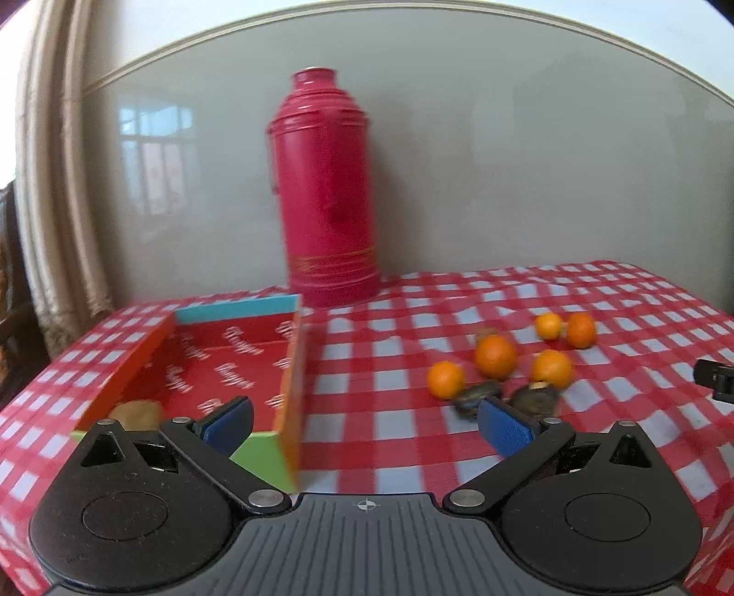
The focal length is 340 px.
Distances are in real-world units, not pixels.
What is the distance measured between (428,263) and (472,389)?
0.411m

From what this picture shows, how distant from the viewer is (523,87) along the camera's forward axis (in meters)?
0.488

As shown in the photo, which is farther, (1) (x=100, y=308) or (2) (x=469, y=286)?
(1) (x=100, y=308)

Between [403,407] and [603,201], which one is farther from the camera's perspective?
[603,201]

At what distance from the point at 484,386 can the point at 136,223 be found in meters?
0.709

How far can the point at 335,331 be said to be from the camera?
0.421 meters

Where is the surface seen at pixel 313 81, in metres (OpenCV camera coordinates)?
(-0.077, -0.337, 0.401)

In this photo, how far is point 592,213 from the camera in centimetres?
57.4

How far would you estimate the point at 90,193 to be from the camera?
1.791 ft

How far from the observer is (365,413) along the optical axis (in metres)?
0.275

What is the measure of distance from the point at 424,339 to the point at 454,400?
14.0 centimetres

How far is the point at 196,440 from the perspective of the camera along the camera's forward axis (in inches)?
3.16

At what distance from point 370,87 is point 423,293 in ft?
1.223

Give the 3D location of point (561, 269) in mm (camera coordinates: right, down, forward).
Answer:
(372, -91, 575)

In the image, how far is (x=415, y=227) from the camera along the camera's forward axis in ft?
1.958

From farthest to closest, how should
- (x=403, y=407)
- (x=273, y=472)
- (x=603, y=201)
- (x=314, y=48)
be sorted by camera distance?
(x=603, y=201)
(x=314, y=48)
(x=403, y=407)
(x=273, y=472)

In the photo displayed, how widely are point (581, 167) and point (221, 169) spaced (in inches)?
27.47

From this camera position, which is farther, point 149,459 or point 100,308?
point 100,308

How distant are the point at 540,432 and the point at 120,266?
2.651 ft

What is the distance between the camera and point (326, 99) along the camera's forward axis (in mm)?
393

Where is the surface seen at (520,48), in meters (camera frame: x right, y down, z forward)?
(0.296, -0.517, 0.455)

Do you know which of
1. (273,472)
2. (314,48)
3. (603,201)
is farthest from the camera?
(603,201)

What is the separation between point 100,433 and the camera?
2.78 inches
